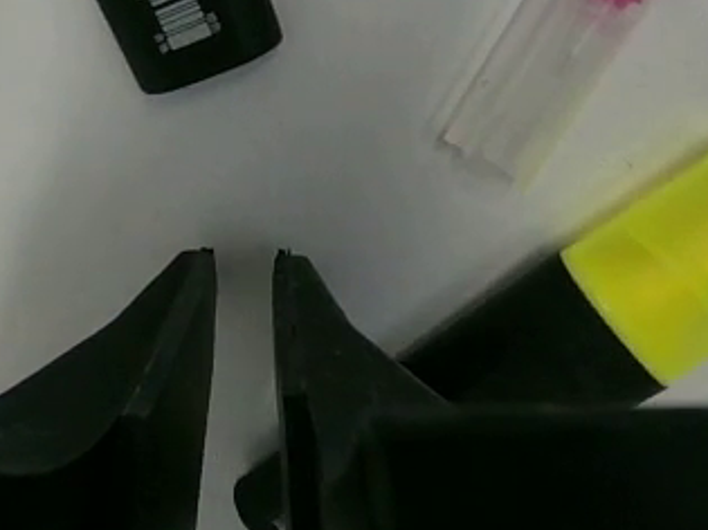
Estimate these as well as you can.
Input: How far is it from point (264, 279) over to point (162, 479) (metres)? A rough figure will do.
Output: It's about 0.06 metres.
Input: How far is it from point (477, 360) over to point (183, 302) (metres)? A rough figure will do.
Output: It's about 0.05 metres.
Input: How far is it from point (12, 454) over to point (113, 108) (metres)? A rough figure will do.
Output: It's about 0.08 metres.
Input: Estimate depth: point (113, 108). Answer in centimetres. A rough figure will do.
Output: Approximately 14 centimetres.
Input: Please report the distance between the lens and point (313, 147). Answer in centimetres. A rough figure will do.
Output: Close to 14 centimetres.
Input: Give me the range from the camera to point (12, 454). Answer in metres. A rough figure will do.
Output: Somewhere near 0.07 metres.
